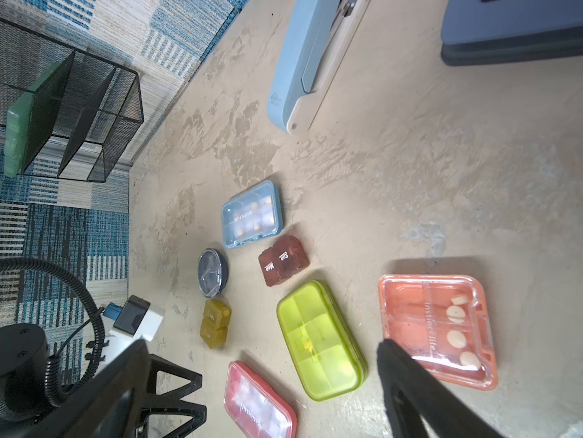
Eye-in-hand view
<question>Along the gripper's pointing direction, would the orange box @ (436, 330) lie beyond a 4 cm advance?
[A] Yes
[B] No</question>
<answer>A</answer>
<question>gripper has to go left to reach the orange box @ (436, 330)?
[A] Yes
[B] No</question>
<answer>B</answer>
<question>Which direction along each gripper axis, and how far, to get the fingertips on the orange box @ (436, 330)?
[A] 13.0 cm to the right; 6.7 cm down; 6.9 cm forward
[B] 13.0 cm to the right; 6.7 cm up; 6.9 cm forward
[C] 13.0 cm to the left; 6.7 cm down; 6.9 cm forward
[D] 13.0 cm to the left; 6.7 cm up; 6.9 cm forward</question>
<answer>A</answer>
